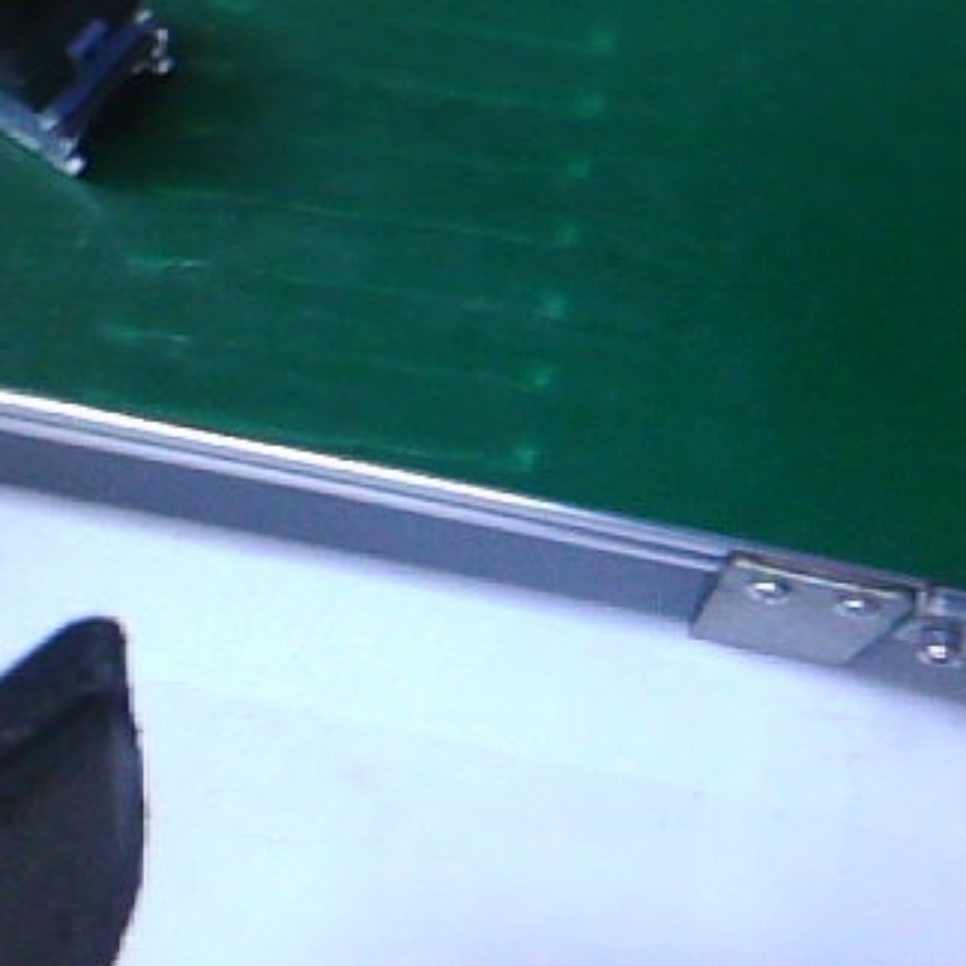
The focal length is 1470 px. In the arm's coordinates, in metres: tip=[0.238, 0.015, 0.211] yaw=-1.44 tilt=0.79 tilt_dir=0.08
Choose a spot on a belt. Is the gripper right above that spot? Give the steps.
Belt: at (779, 207)
Going straight down, the gripper lands at: (579, 891)
Error right in the image ~ 0.039 m
Error up in the image ~ 0.117 m
Image right, in the arm's axes = (cos(yaw), sin(yaw)) = (cos(-1.44), sin(-1.44)) = (0.130, -0.991)
Image up, in the arm's axes = (-sin(yaw), cos(yaw)) = (0.991, 0.130)
Move = error right * image right + error up * image up = 0.039 * (0.130, -0.991) + 0.117 * (0.991, 0.130) = (0.121, -0.023) m
Goal = tip + move = (0.238, 0.015) + (0.121, -0.023) = (0.359, -0.008) m
Length of the move = sqrt(0.121**2 + (-0.023)**2) = 0.123 m
Lined up (within 0.02 m)? 0.123 >= 0.02, so no
